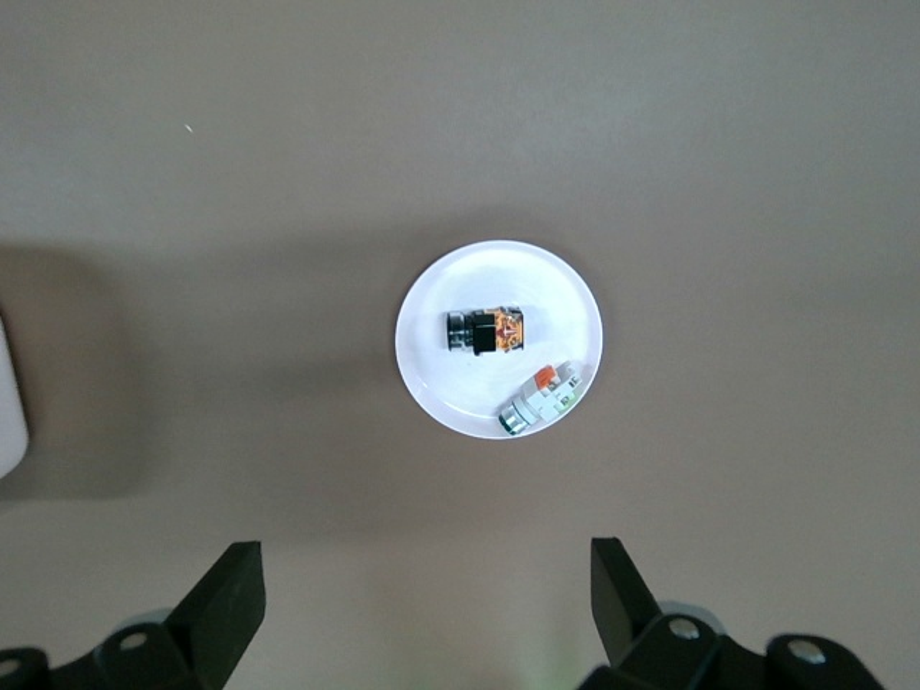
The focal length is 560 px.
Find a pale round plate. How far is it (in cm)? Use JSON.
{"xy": [462, 388], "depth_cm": 52.9}
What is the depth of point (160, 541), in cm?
58.3
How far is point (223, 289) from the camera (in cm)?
50.5
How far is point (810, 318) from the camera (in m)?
0.51
